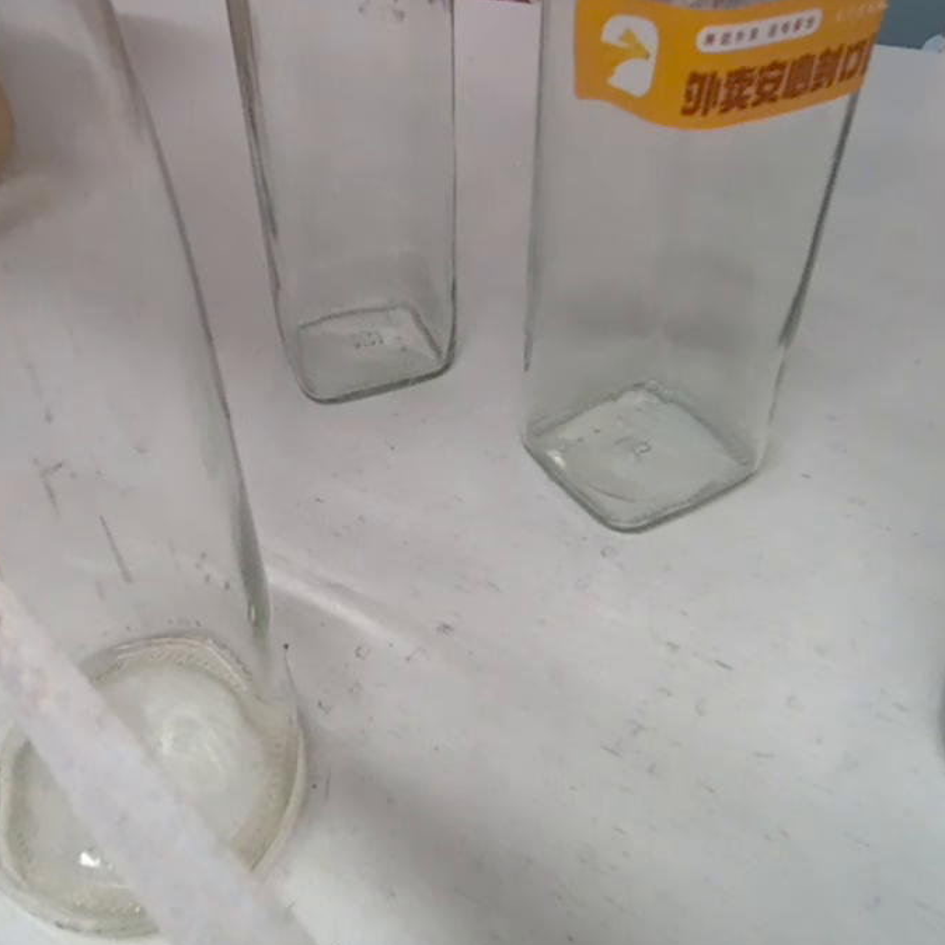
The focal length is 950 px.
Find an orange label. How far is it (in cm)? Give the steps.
Pixel: (693, 70)
Endpoints: (575, 66), (870, 49)
Size in pixels = sqrt((870 - 575)**2 + (66 - 49)**2) = 295 px
Real size ~ 5.8 cm
Distance from the camera = focal length * real size / size in pixels = 950 * 5.8 / 295 = 18.7 cm
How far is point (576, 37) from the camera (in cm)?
18.8
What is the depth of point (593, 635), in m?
0.237
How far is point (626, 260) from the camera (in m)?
0.207
